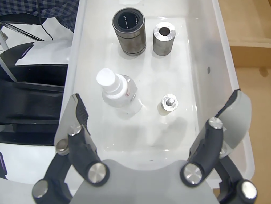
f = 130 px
The overall length of the black bearing at column 130, row 30 works out to 8 centimeters.
The overall length of the steel sleeve at column 163, row 39 works out to 6 centimeters.
The true width of the black bearing at column 130, row 30 is 5 centimeters.
